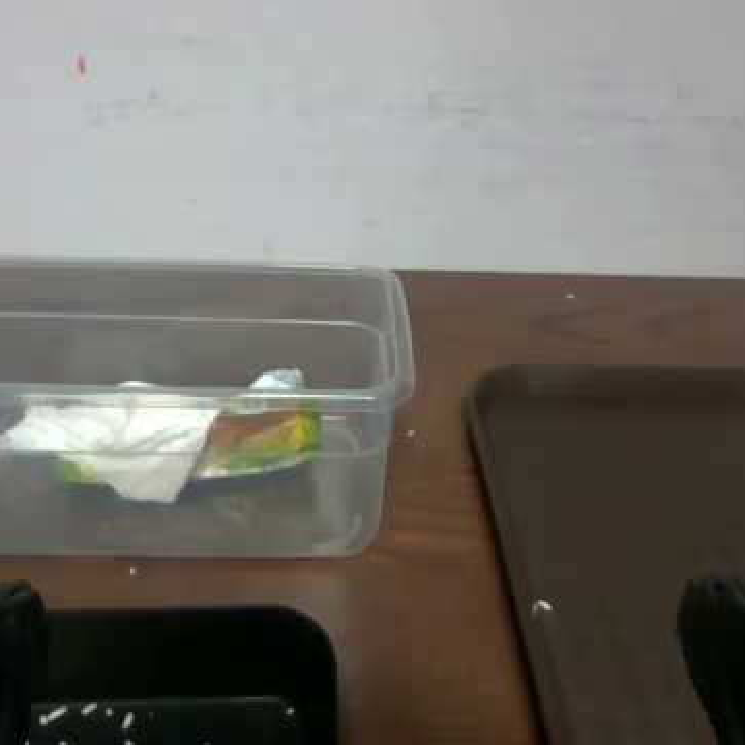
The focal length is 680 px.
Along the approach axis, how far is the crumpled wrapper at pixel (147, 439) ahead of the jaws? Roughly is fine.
16 centimeters

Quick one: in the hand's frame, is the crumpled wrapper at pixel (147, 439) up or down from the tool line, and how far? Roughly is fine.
down 7 centimeters

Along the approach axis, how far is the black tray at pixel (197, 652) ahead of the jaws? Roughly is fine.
11 centimeters

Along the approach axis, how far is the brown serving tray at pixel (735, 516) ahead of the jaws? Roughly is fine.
21 centimeters

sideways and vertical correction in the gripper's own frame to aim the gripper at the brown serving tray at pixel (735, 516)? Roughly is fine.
right 19 centimeters, then down 15 centimeters

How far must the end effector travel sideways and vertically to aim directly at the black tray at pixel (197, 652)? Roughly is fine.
left 6 centimeters, then down 13 centimeters

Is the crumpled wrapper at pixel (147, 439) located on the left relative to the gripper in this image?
yes

